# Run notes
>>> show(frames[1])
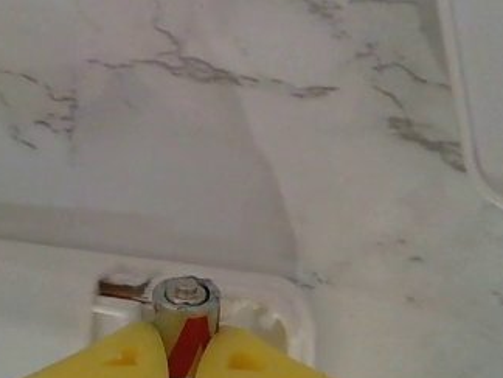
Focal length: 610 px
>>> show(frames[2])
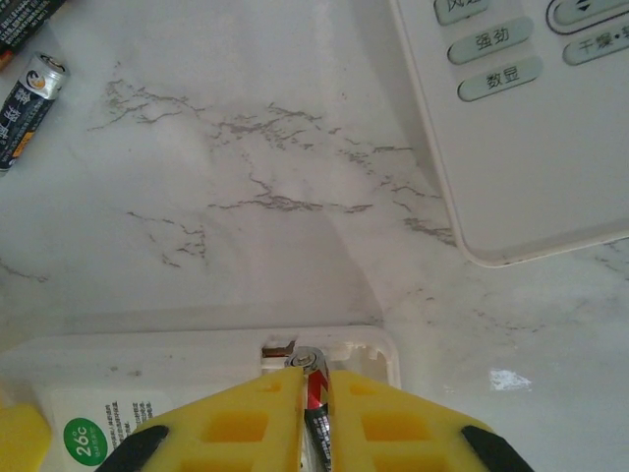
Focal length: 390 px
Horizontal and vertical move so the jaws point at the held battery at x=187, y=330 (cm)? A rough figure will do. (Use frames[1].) 0 cm to the right and 1 cm up
